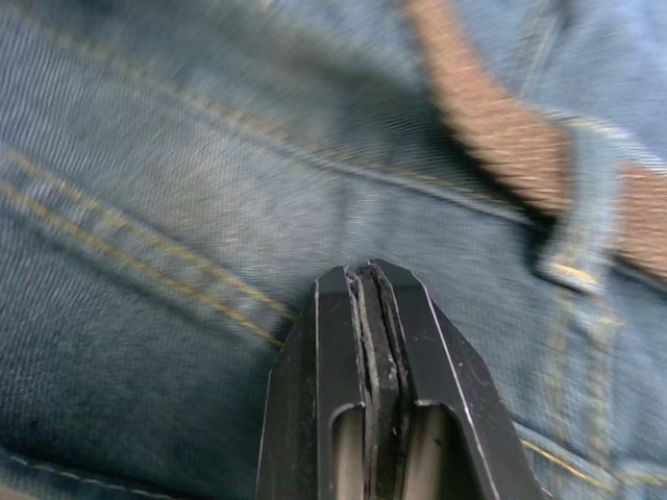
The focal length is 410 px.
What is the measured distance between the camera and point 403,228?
0.103m

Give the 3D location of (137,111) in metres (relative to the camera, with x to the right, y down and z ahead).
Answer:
(-0.046, -0.032, 0.097)

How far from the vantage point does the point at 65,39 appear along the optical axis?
93mm

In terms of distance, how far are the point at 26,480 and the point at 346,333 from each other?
2.58 inches

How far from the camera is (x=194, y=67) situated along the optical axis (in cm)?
9.9

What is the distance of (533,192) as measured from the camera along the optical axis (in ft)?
0.323

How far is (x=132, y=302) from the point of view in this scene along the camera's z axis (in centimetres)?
8.7

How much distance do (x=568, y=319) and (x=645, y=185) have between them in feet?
0.122

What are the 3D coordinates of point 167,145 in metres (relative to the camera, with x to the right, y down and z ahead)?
(-0.039, -0.024, 0.096)

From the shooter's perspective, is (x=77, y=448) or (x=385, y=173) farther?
(x=385, y=173)

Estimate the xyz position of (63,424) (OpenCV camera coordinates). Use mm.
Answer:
(-52, 34, 79)

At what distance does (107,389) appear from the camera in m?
0.082

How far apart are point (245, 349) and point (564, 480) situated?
0.074 metres

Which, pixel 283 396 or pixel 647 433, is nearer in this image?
pixel 283 396

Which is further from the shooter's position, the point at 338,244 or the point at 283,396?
the point at 338,244

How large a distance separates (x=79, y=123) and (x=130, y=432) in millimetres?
69

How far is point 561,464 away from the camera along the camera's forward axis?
3.48 inches

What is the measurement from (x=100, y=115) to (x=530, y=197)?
10.3 cm

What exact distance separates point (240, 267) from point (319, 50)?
5.7cm

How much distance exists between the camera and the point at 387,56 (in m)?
0.104

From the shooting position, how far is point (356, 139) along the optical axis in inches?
4.19
